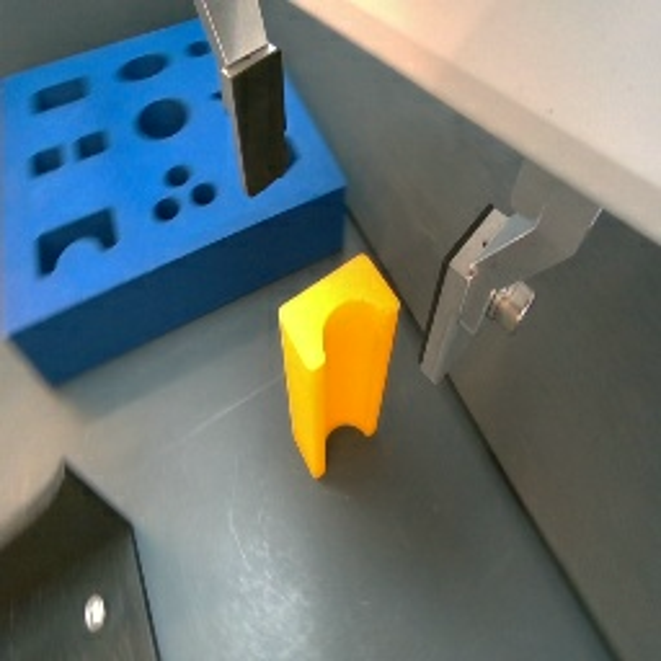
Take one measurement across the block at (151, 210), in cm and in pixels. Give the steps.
True size ≈ 23.4 cm
Edges: (78, 55), (201, 314)
Apparent size = √((201 - 78)² + (314 - 55)²) = 287 px
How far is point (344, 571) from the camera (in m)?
0.22
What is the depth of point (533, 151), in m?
0.07
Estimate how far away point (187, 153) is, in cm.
30.3
